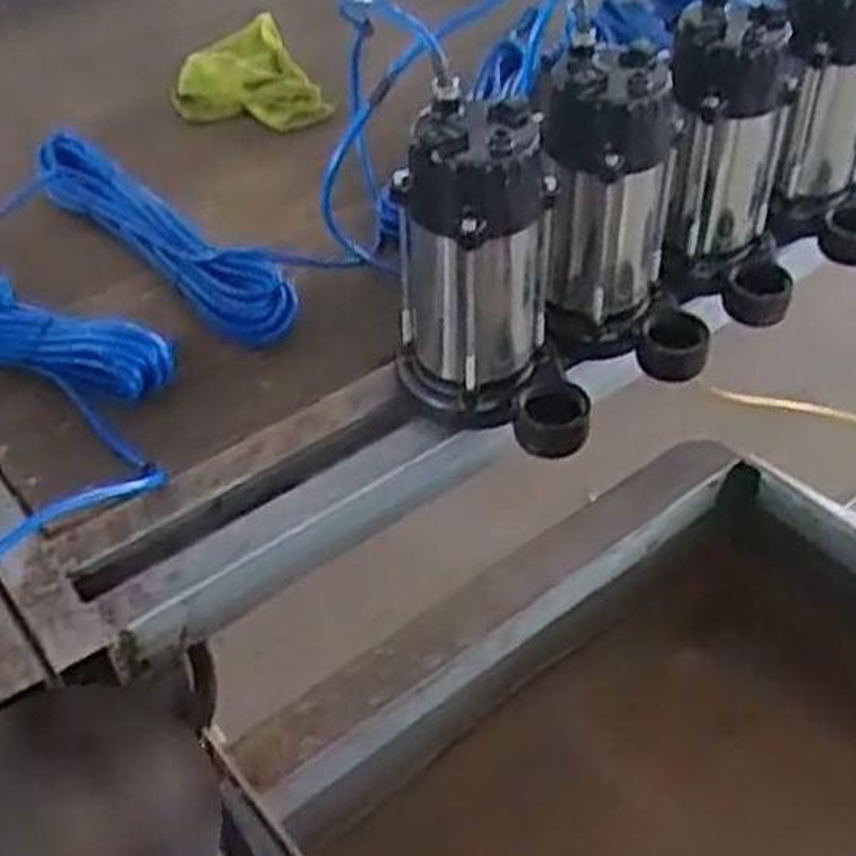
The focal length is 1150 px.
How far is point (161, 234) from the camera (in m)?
1.007
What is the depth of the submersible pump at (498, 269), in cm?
81.6
